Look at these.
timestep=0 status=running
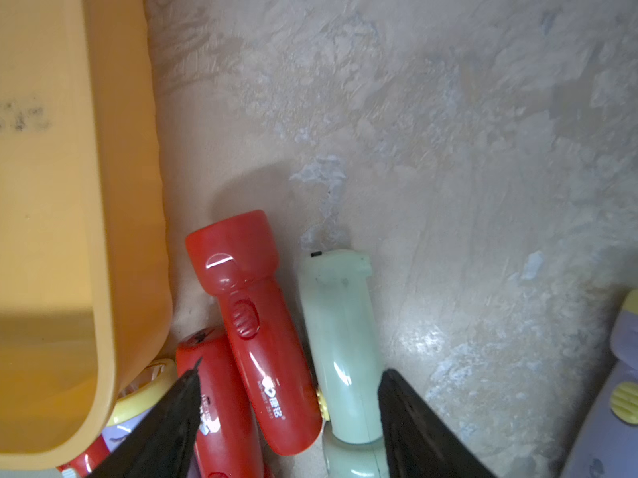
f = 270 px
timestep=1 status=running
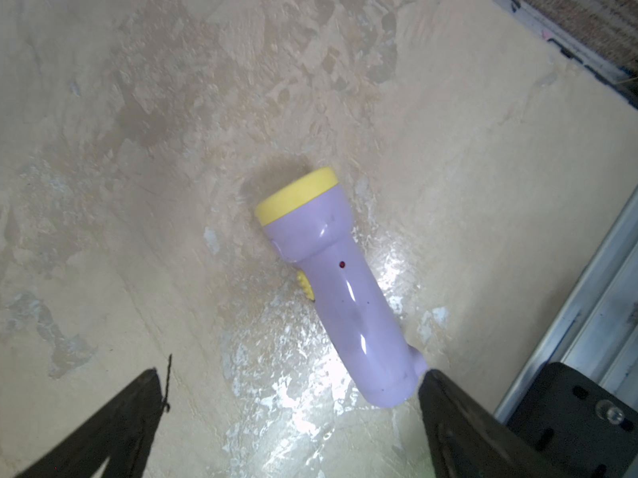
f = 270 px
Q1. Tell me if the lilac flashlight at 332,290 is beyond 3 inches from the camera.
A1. yep

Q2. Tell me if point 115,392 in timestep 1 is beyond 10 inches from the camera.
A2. nope

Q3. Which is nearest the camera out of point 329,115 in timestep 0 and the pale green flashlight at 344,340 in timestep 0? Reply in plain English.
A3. The pale green flashlight at 344,340 in timestep 0 is nearer.

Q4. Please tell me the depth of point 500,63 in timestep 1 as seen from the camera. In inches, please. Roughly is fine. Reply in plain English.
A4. Looks like 7 inches.

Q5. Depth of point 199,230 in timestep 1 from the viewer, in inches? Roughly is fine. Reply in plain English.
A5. Close to 6 inches.

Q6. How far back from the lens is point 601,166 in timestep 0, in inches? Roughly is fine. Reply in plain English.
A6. It's roughly 6 inches from the lens.

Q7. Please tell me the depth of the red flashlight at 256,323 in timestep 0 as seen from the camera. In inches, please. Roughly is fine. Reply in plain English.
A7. It's 5 inches away.

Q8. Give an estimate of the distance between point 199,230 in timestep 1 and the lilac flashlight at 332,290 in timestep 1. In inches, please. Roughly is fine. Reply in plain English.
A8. roughly 3 inches

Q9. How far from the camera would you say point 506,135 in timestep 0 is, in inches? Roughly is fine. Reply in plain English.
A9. Estimated at 6 inches.

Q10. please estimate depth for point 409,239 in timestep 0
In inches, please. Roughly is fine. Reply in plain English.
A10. Maybe 6 inches.

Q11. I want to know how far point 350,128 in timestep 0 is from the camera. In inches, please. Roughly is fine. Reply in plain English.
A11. I'd estimate 6 inches.

